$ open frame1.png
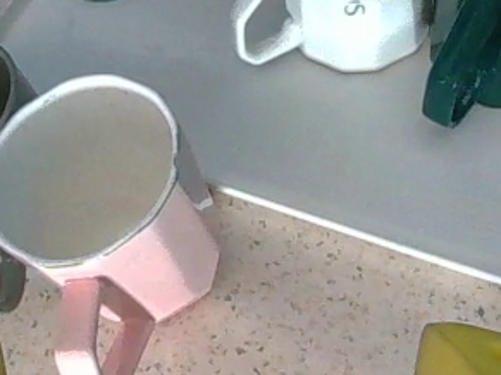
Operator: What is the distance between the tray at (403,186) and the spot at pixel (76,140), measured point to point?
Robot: 0.165 meters
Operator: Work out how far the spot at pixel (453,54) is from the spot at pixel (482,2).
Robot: 0.025 meters
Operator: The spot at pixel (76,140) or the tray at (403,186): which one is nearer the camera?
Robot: the spot at pixel (76,140)
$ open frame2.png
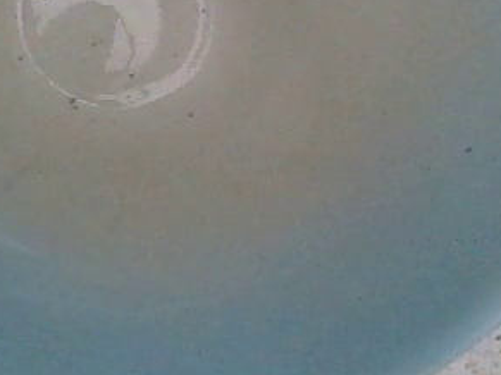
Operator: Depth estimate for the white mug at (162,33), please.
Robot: 0.153 meters
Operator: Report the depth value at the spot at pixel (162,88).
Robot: 0.154 meters
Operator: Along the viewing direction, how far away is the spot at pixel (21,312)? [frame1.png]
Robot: 0.357 meters
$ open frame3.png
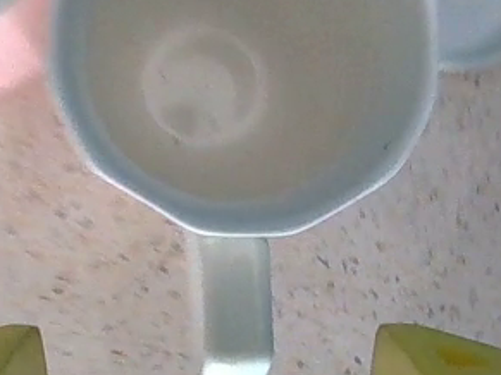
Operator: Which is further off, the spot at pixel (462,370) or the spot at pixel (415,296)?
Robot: the spot at pixel (415,296)
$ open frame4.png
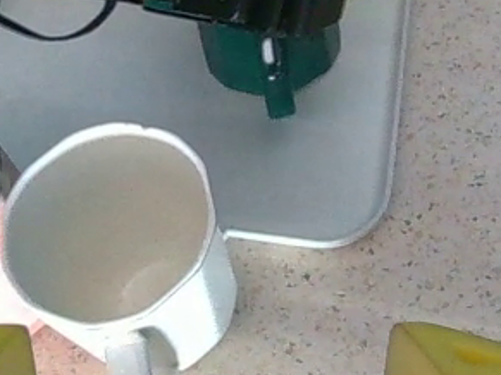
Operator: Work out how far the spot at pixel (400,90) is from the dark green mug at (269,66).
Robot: 0.083 meters
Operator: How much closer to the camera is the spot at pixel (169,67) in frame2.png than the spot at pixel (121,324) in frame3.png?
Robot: 0.090 meters
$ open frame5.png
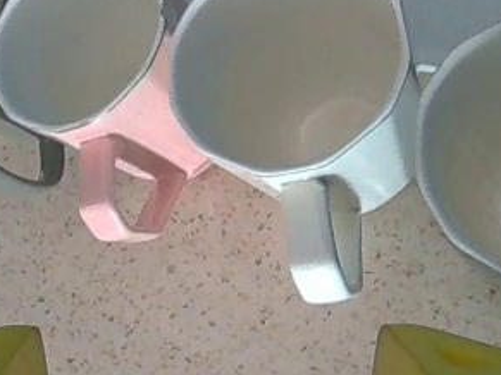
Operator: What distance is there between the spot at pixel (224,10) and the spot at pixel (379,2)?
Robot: 0.057 meters
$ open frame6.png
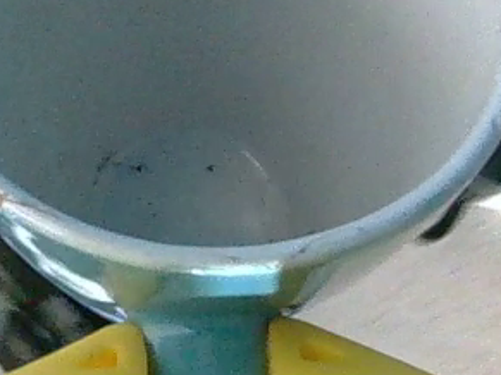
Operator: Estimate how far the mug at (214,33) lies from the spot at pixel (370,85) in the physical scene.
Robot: 0.034 meters
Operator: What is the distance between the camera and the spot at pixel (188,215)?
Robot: 0.143 meters
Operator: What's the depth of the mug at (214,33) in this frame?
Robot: 0.134 meters
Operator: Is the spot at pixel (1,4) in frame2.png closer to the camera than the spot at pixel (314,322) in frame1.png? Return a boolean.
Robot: true
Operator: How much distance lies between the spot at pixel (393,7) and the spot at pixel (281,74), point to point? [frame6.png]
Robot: 0.032 meters
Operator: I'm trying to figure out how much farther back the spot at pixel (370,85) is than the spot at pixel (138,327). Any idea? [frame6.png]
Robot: 0.032 meters
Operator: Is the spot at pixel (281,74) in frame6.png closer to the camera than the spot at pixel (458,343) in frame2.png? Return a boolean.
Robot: false
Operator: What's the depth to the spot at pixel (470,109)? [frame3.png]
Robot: 0.263 meters
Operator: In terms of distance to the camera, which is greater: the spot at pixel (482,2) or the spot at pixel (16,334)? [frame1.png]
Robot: the spot at pixel (16,334)
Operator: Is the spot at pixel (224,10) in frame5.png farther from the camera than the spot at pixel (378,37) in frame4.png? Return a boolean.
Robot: false
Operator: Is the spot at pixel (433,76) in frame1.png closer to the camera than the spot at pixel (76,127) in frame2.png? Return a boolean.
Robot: false
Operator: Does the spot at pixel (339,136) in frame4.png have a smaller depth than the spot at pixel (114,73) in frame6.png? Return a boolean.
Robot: false
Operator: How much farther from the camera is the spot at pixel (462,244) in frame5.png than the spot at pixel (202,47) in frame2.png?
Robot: 0.032 meters
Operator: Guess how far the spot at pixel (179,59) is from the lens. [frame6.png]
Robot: 0.138 meters
